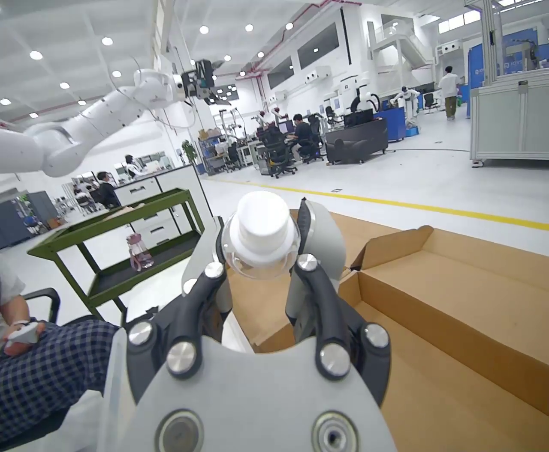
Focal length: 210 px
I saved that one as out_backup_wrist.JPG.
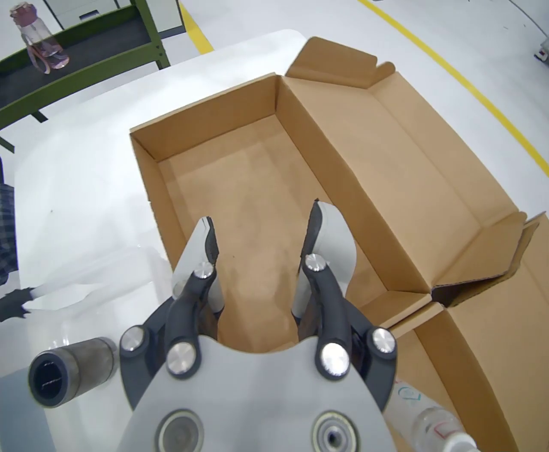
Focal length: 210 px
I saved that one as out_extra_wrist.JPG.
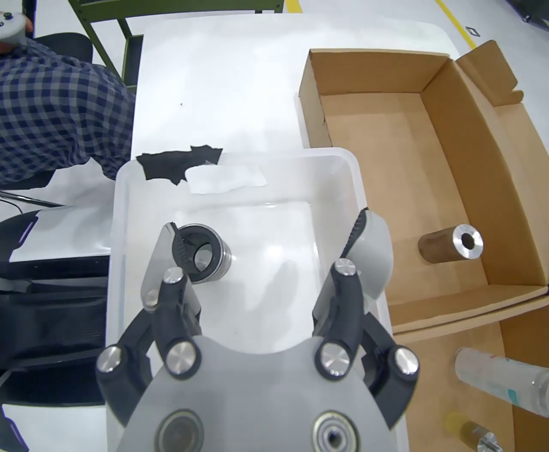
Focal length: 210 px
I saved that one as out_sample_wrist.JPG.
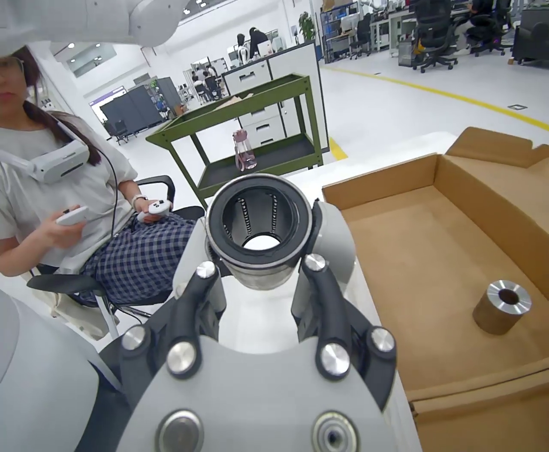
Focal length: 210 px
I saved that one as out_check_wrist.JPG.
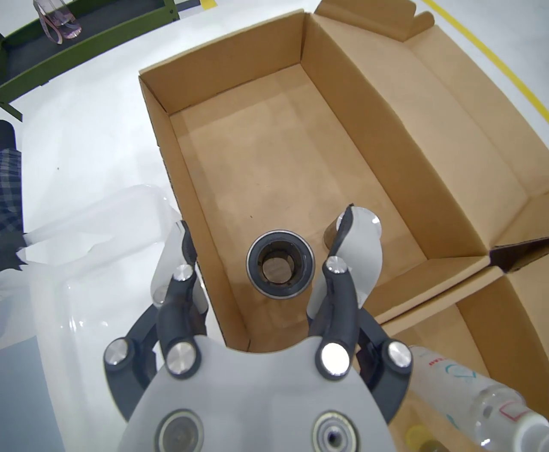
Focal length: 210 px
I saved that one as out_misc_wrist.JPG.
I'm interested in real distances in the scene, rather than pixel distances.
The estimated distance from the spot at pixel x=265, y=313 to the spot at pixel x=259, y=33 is 0.3 meters.
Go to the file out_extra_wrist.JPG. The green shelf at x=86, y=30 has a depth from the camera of 0.7 meters.
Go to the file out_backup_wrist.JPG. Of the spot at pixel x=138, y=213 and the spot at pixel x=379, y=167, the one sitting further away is the spot at pixel x=379, y=167.
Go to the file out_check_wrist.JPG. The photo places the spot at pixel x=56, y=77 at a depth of 3.6 meters.
